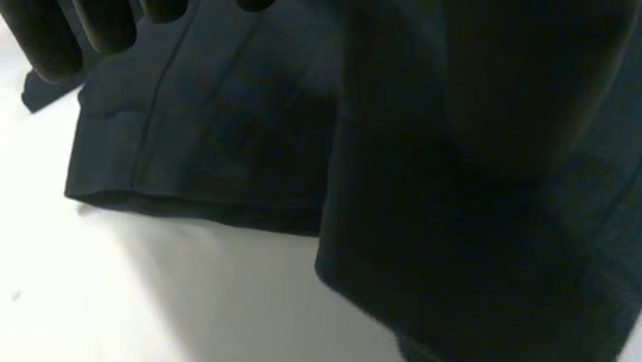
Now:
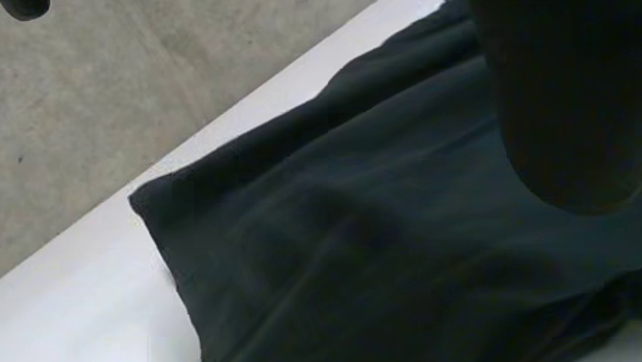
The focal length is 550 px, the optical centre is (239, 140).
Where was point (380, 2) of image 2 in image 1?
out of view
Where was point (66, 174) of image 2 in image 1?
out of view
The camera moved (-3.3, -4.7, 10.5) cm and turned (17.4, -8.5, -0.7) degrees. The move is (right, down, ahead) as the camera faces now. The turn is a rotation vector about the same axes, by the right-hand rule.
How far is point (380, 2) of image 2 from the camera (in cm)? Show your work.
In image 1: out of view, so can't triangulate
Depth by eye: about 76.6 cm
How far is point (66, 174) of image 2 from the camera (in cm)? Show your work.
In image 1: out of view, so can't triangulate
Depth by eye: about 65.9 cm
